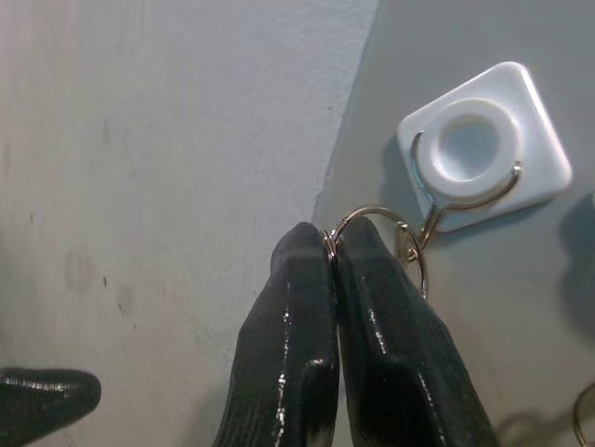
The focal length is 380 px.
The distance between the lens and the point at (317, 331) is 0.06m.
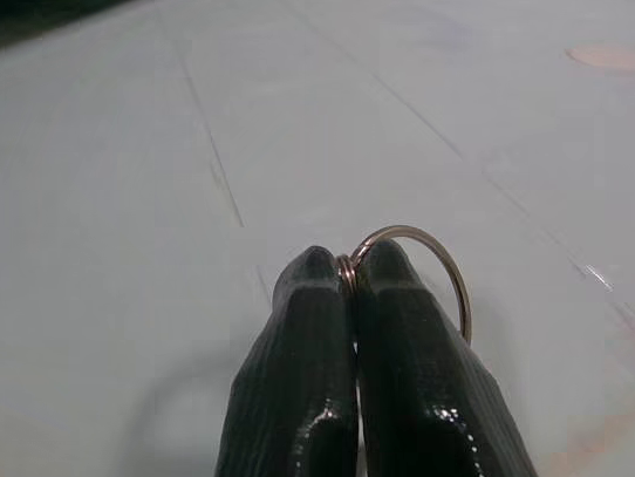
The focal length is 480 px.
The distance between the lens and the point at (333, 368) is 0.06m.
